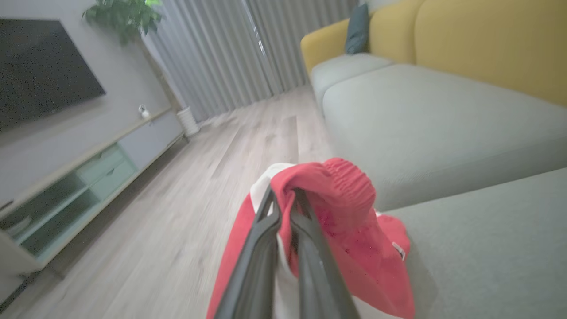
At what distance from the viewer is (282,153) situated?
5.452 feet

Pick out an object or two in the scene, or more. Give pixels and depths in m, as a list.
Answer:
- wooden floor (212, 177): 1.738 m

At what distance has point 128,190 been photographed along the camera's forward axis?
2161 millimetres

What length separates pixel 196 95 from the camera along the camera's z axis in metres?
3.661

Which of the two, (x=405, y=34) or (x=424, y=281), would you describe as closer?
(x=424, y=281)

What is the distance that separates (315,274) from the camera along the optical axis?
0.204 ft

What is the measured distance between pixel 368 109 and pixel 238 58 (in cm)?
308.7

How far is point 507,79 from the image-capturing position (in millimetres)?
722

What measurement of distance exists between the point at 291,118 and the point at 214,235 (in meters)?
1.546

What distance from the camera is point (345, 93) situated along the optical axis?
1.166 meters

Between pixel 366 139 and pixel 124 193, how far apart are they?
2354 millimetres

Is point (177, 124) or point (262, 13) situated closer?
point (177, 124)

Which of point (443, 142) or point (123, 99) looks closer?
point (443, 142)

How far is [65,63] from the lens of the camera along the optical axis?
180.5 cm

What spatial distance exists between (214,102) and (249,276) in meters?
4.015

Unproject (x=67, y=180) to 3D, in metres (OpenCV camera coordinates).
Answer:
(-1.547, 0.082, 1.481)

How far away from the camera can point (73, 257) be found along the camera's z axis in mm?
1420

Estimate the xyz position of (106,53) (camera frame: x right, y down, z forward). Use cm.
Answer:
(-200.7, -131.8, 235.7)
